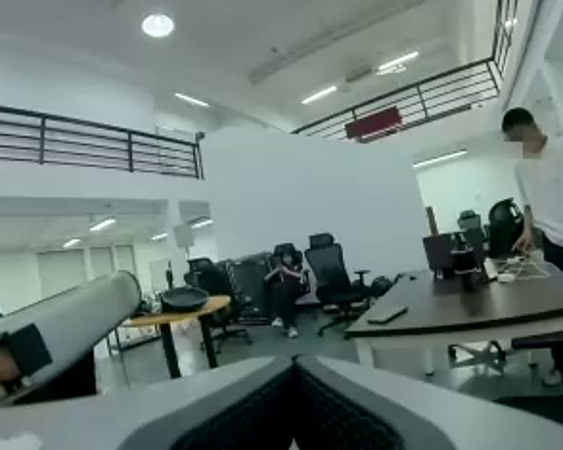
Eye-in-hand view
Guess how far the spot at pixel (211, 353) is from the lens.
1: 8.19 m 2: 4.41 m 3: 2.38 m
3: 2.38 m
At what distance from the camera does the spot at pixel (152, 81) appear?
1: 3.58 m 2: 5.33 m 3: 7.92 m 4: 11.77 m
2: 5.33 m
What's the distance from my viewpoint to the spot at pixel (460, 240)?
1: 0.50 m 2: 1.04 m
2: 1.04 m
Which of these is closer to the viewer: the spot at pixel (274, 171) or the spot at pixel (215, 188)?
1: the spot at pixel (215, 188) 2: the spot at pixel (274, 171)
2: the spot at pixel (274, 171)
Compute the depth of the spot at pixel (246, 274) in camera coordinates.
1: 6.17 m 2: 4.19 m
2: 4.19 m
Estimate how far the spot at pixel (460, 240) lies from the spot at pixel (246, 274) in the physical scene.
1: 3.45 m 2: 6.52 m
1: 3.45 m
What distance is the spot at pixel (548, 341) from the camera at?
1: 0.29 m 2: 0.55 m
2: 0.55 m
